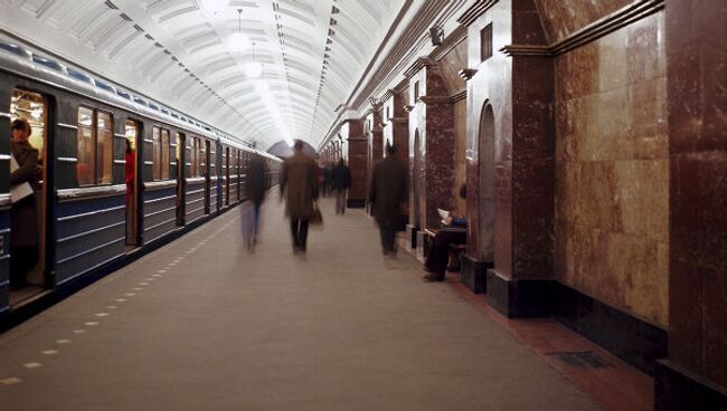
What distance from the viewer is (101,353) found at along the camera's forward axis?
4695mm

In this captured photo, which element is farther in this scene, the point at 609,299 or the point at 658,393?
the point at 609,299

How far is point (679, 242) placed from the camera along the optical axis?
3.19 m

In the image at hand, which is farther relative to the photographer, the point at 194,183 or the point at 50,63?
the point at 194,183

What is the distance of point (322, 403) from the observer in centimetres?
360

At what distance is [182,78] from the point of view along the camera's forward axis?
18781 mm

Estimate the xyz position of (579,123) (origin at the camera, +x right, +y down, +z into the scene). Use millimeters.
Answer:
(1712, -650, 5570)

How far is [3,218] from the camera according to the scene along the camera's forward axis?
5215 millimetres

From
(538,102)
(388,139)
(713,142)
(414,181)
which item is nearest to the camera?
(713,142)

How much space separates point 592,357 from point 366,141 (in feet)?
62.1

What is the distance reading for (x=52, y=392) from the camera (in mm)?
3811

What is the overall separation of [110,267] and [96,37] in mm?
5157

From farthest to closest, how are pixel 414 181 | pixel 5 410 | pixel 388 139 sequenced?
pixel 388 139, pixel 414 181, pixel 5 410

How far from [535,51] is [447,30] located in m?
3.26

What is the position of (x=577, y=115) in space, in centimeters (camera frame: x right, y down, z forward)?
(171, -72, 561)

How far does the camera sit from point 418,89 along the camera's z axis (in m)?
11.4

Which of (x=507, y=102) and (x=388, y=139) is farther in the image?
(x=388, y=139)

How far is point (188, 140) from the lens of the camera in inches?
548

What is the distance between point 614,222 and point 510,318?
1.33 m

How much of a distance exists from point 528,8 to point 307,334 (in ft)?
11.0

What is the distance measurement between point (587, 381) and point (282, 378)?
1.77m

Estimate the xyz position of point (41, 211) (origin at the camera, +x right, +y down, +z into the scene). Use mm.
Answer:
(-2908, 56, 6367)

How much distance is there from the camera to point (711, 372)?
9.77ft
